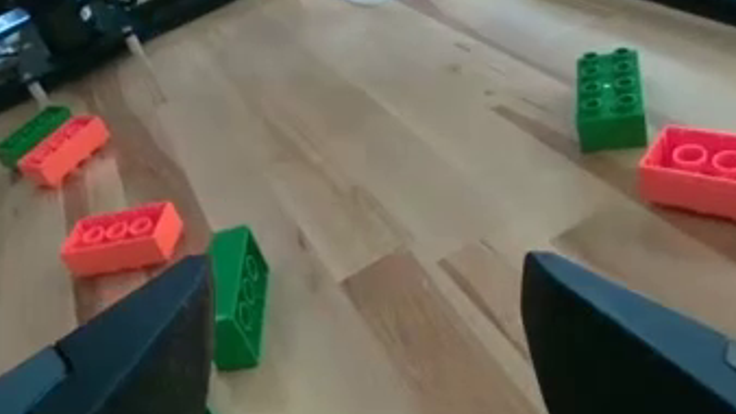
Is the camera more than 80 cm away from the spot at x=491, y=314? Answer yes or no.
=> No.
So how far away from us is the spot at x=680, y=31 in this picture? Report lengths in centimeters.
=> 43.3
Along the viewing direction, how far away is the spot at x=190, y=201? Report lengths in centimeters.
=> 44.6
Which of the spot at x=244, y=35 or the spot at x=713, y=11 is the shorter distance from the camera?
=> spot at x=713, y=11
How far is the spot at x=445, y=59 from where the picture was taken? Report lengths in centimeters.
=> 49.0
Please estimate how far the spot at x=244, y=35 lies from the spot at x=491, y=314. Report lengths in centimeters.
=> 42.3
